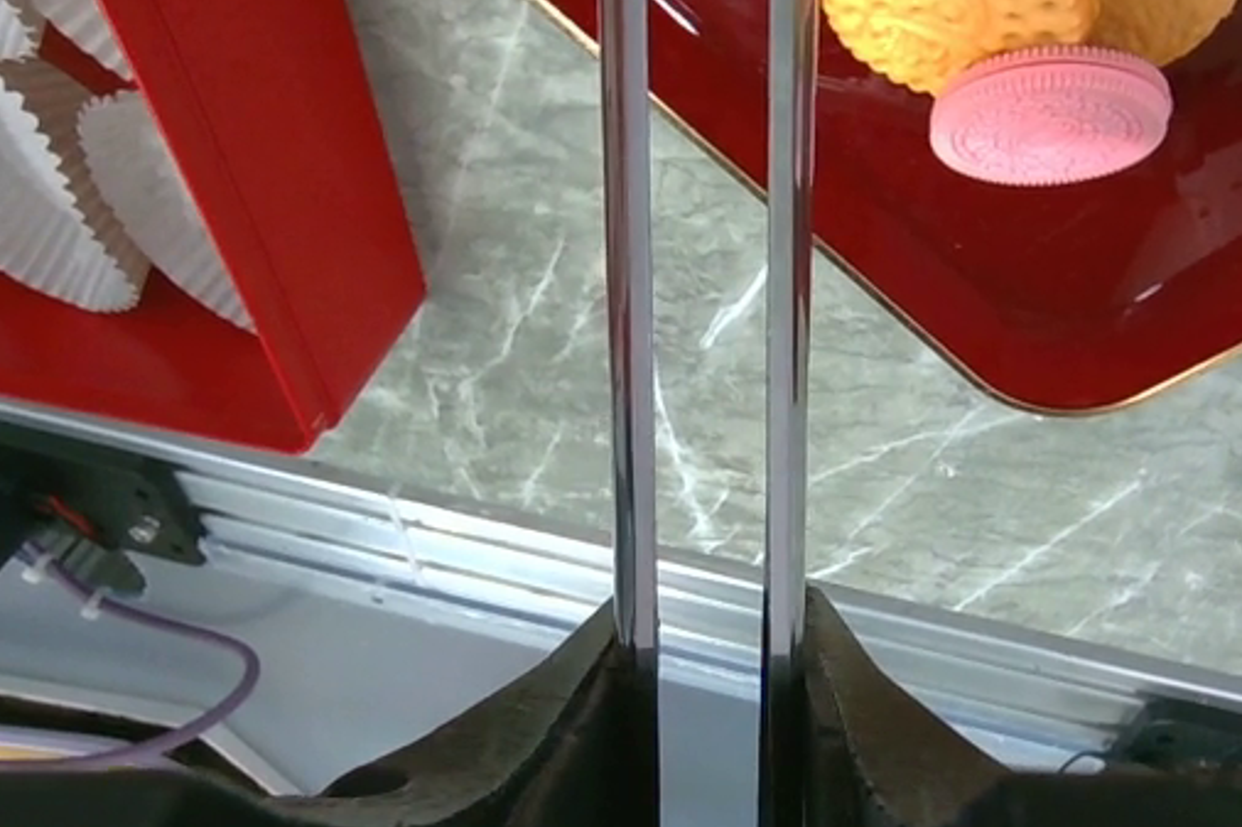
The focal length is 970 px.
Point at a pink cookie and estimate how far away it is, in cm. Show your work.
Pixel: (1061, 111)
Edges: (933, 116), (1169, 116)
Size in the image = 1169 - 933 = 236 px
Physical size ~ 4.3 cm
Distance from the camera = focal length * physical size / size in the image = 970 * 4.3 / 236 = 17.7 cm
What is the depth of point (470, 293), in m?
0.287
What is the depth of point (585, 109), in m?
0.231
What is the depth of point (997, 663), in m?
0.369
